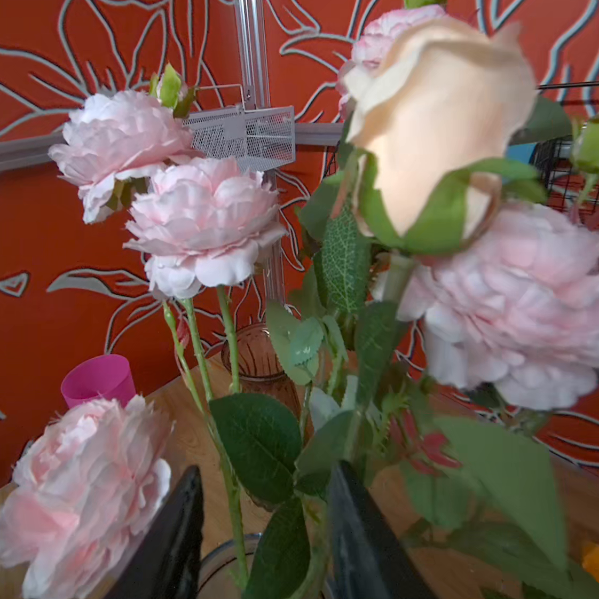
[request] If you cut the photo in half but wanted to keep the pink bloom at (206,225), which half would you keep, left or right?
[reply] left
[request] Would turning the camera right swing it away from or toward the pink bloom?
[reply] away from
